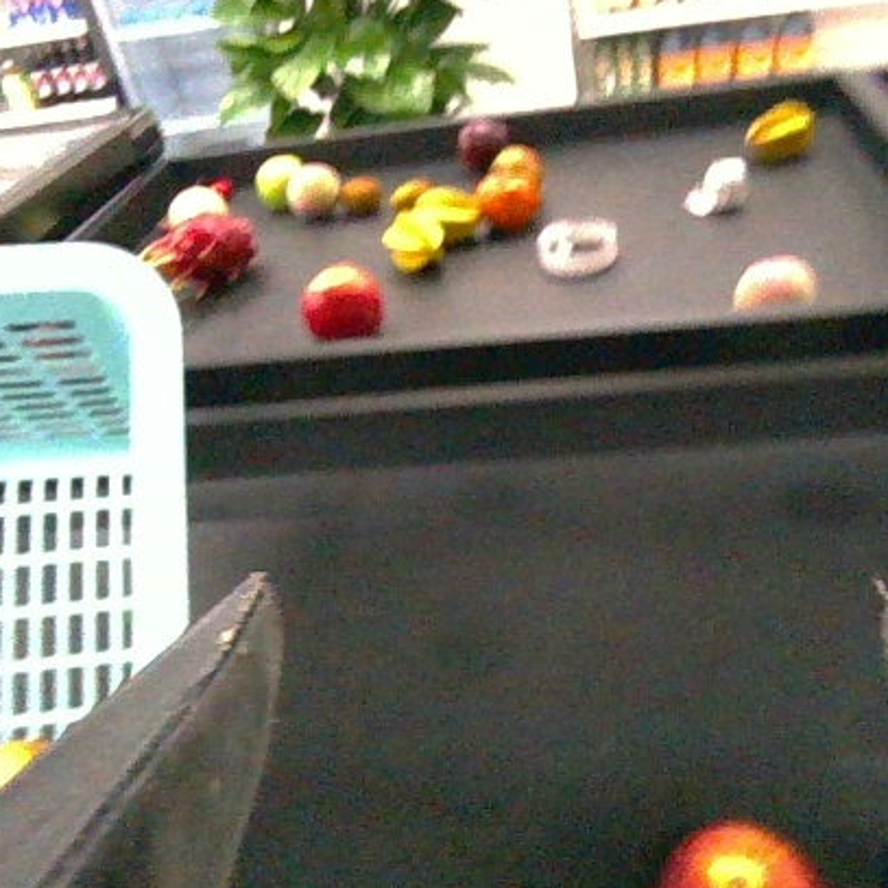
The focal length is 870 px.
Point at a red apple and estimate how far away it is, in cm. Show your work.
Location: (738, 878)
Opposite edges: (664, 867), (812, 867)
Size in pixels = 812 - 664 = 148 px
True size ~ 7.4 cm
Depth = focal length * true size / size in pixels = 870 * 7.4 / 148 = 43.5 cm
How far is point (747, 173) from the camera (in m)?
1.25
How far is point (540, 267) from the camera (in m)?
1.12
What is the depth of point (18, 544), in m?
0.48
